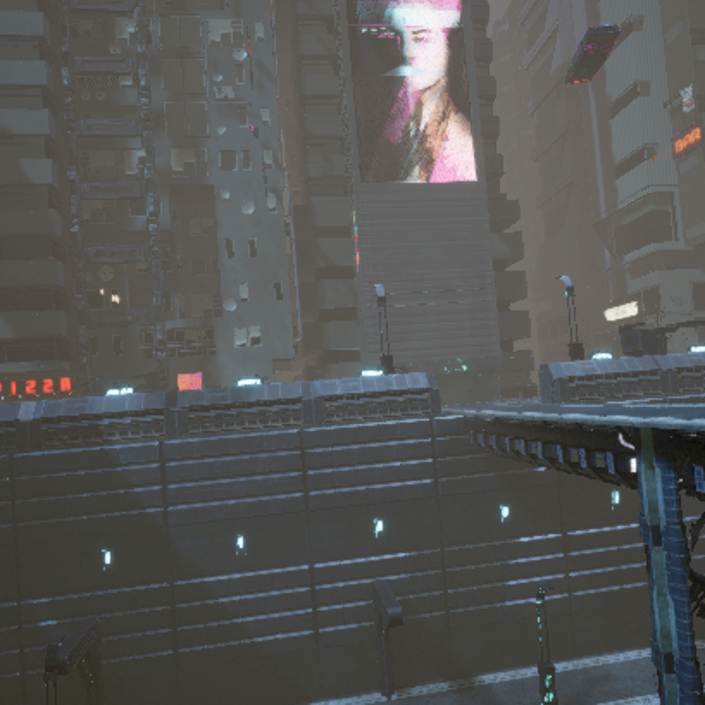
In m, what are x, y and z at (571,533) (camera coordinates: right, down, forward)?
(10.46, 8.66, 25.70)

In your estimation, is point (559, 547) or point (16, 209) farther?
point (16, 209)

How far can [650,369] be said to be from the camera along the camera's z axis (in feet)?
90.2

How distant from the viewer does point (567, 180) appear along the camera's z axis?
63.1 meters

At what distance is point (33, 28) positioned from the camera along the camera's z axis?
34.2 metres

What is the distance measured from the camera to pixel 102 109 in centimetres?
3793

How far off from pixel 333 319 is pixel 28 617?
24.9 meters

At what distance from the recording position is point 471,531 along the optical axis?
82.9ft

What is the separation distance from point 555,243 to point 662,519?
59.3 metres

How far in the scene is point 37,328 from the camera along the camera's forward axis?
1285 inches

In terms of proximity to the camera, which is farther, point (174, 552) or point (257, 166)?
point (257, 166)

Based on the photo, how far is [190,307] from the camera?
41.2 m

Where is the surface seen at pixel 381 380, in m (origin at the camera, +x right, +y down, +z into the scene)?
(1.42, 1.35, 26.10)

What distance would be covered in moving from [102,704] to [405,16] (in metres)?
60.8

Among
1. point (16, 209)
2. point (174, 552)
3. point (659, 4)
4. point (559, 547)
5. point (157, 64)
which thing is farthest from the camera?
point (659, 4)

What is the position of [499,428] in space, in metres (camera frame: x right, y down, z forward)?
(5.74, 2.99, 21.26)

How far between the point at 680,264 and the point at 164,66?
46.5 metres

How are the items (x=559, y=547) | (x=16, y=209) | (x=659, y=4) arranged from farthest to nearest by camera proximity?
(x=659, y=4) → (x=16, y=209) → (x=559, y=547)

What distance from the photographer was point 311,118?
133ft

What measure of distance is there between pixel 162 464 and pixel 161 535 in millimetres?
3002

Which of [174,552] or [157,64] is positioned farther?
[157,64]

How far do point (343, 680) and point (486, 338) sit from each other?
2278 centimetres

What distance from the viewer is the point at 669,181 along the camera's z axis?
50128 millimetres
